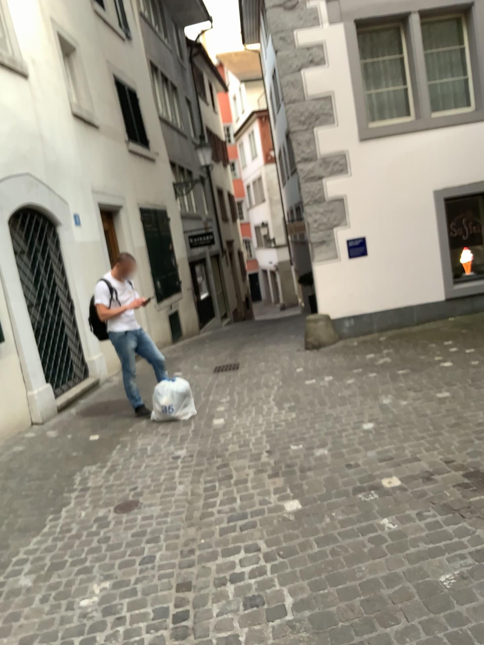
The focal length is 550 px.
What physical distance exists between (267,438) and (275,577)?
5.92 ft

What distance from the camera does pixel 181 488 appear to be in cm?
365

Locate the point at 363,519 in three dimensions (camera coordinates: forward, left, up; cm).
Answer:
(280, -62, -102)

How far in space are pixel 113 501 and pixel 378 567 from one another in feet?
6.28

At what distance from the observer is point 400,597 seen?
2180 millimetres

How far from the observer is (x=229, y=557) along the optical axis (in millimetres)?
2736

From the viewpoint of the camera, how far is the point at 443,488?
2910mm

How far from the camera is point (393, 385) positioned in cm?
495

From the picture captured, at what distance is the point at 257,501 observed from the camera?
3.25 metres

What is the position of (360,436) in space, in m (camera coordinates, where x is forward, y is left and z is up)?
(3.91, -0.84, -0.83)

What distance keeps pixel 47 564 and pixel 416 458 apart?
2208 millimetres

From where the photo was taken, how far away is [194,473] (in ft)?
12.7

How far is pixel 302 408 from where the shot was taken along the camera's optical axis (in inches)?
191

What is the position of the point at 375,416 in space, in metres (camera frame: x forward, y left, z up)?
(4.26, -1.04, -0.74)

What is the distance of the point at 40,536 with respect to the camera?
10.8ft
